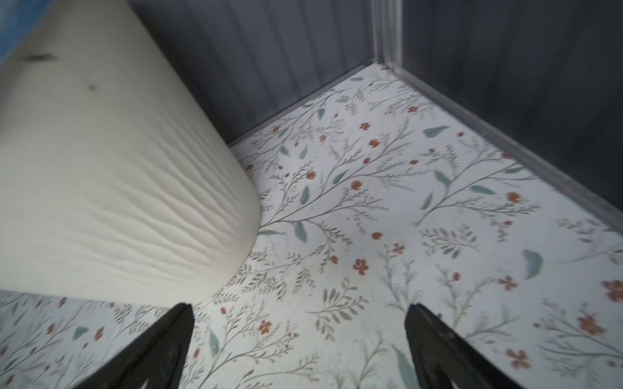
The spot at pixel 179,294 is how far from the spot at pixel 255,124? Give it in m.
roughly 0.355 metres
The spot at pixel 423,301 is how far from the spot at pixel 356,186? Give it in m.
roughly 0.147 metres
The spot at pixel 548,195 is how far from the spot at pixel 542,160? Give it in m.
roughly 0.093 metres
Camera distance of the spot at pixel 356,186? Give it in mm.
roughly 310 millimetres
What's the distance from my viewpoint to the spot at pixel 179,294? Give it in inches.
roughly 9.7 inches
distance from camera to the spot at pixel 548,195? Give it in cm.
roughly 23.5 centimetres
